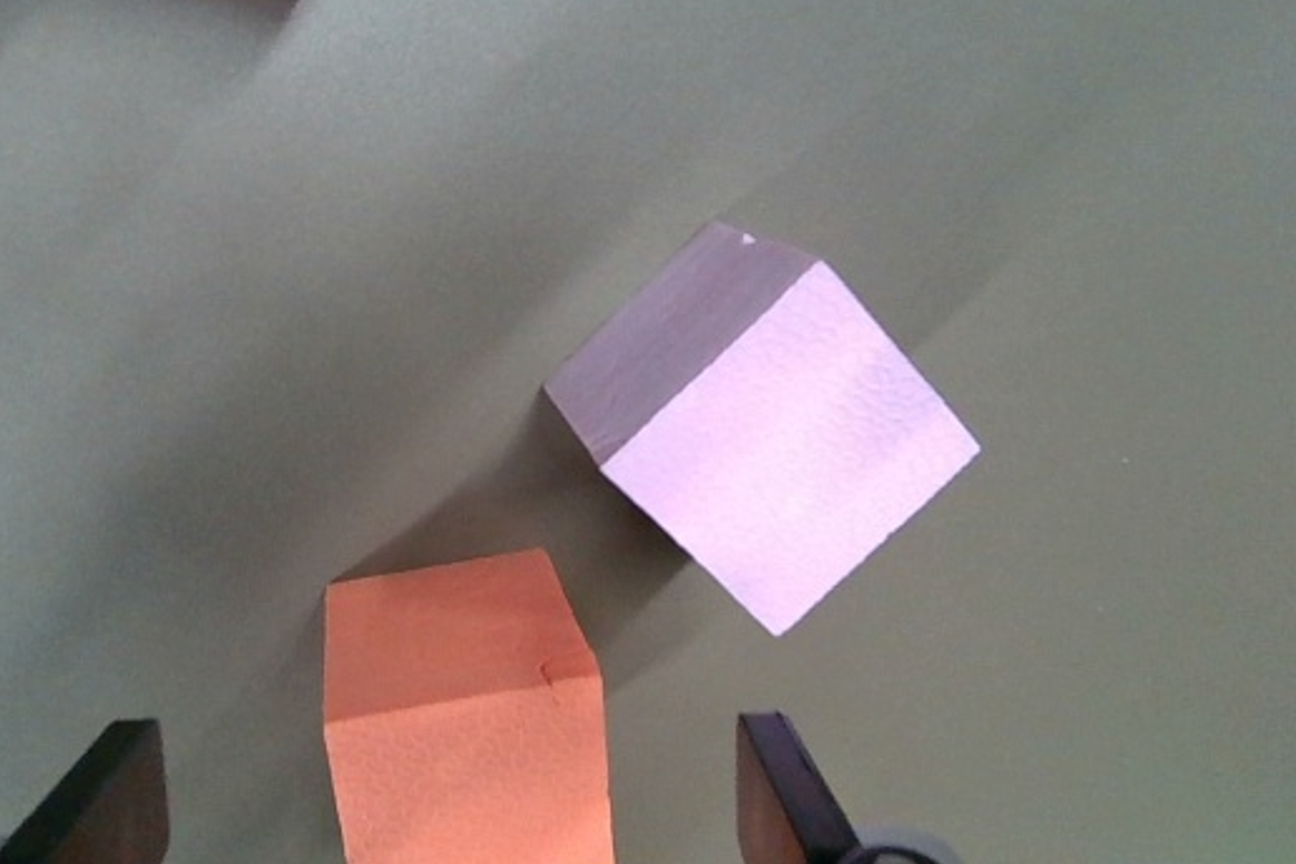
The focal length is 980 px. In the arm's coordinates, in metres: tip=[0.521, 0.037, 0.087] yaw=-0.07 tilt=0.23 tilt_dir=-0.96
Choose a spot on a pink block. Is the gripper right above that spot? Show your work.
Pink block: at (744, 400)
Where the gripper would land: (419, 506)
Gap right in the image ~ 0.062 m
Gap up in the image ~ 0.044 m
Image right, in the arm's axes = (cos(yaw), sin(yaw)) = (cos(-0.07), sin(-0.07)) = (0.998, -0.070)
Image up, in the arm's axes = (-sin(yaw), cos(yaw)) = (0.070, 0.998)
Move = gap right * image right + gap up * image up = 0.062 * (0.998, -0.070) + 0.044 * (0.070, 0.998) = (0.065, 0.040) m
Goal = tip + move = (0.521, 0.037) + (0.065, 0.040) = (0.586, 0.077) m
Distance to move = sqrt(0.065**2 + 0.040**2) = 0.076 m
Lined up (within 0.02 m)? 0.076 >= 0.02, so no
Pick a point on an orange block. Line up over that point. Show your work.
Orange block: at (465, 727)
Where the gripper would land: (419, 506)
Gap right in the image ~ 0.005 m
Gap up in the image ~ -0.024 m
Image right, in the arm's axes = (cos(yaw), sin(yaw)) = (cos(-0.07), sin(-0.07)) = (0.998, -0.070)
Image up, in the arm's axes = (-sin(yaw), cos(yaw)) = (0.070, 0.998)
Move = gap right * image right + gap up * image up = 0.005 * (0.998, -0.070) + (-0.024) * (0.070, 0.998) = (0.003, -0.024) m
Goal = tip + move = (0.521, 0.037) + (0.003, -0.024) = (0.524, 0.013) m
Distance to move = sqrt(0.003**2 + (-0.024)**2) = 0.024 m
Lined up already (within 0.02 m)? 0.024 >= 0.02, so no
